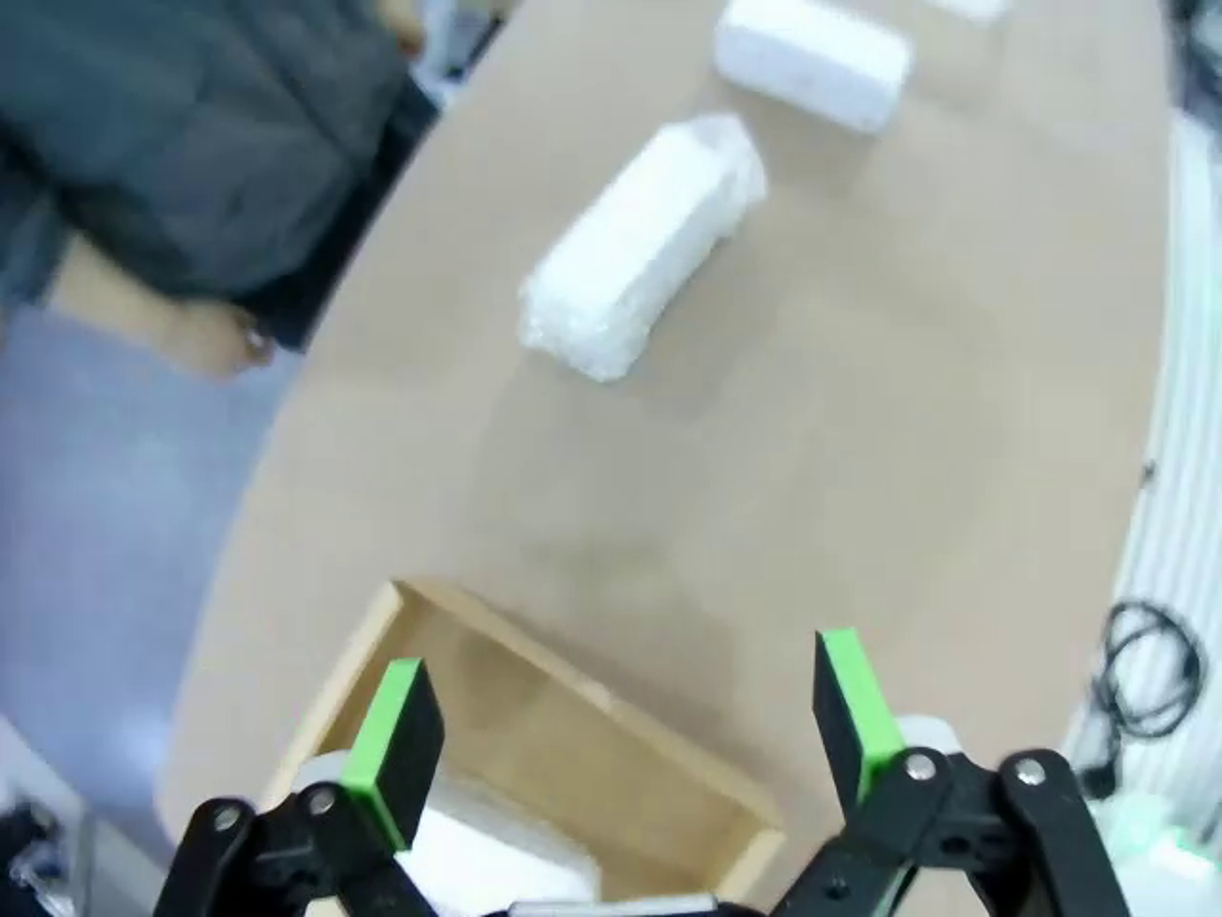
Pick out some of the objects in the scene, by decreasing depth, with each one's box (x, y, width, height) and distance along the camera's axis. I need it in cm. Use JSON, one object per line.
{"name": "white bubble-wrapped package", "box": [714, 0, 199, 134], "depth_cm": 40.1}
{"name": "cardboard box", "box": [262, 581, 523, 319], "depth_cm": 39.8}
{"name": "white bubble-wrapped package", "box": [519, 115, 249, 267], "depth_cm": 36.9}

